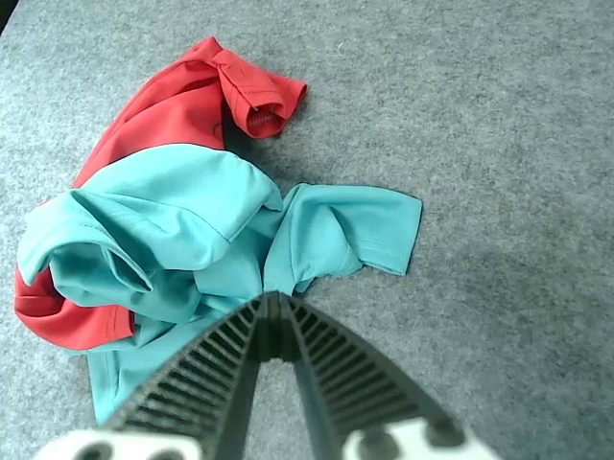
(1) Which of these two is further from the camera: the point at x=338, y=294, the crumpled teal shirt @ x=183, y=241?
[1] the crumpled teal shirt @ x=183, y=241 [2] the point at x=338, y=294
Solution: 2
(2) which one closer to camera, the red shirt @ x=183, y=101 or the point at x=270, y=61?
[1] the point at x=270, y=61 [2] the red shirt @ x=183, y=101
Solution: 2
(3) What depth does the camera see the point at x=76, y=219 at?
[1] 44.4 cm [2] 22.0 cm [3] 89.5 cm
Solution: 2
(4) What's the camera depth reading for the point at x=563, y=100?
[1] 18.3 cm [2] 31.1 cm [3] 52.9 cm
Solution: 2
(5) Which one's nearer, the point at x=588, y=47 or the point at x=90, y=142?
[1] the point at x=588, y=47 [2] the point at x=90, y=142
Solution: 1
